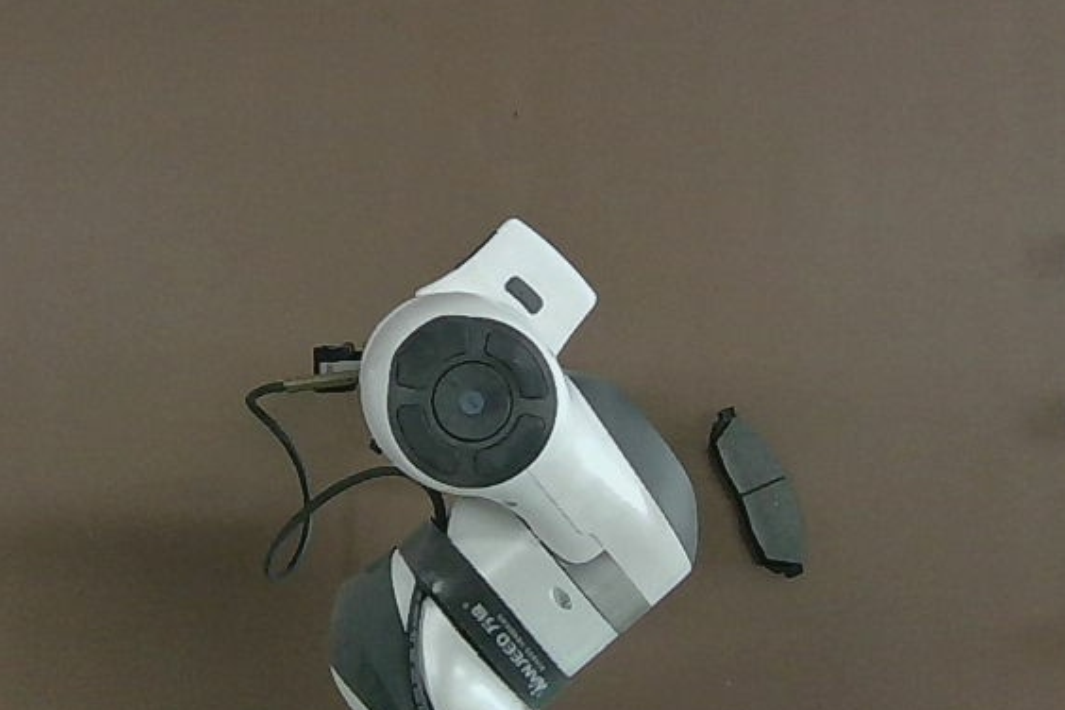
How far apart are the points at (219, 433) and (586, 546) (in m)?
0.390
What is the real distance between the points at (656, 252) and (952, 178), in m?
0.213
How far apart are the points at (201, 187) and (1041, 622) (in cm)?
63.8
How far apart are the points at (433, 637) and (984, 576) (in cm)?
46.2
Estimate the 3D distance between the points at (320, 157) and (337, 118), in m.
0.031
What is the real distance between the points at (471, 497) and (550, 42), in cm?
47.6
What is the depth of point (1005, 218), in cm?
89.5
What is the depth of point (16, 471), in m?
0.863
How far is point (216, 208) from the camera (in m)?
0.894
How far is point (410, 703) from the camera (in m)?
0.552
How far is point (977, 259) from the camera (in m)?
0.893
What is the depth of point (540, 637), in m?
0.564
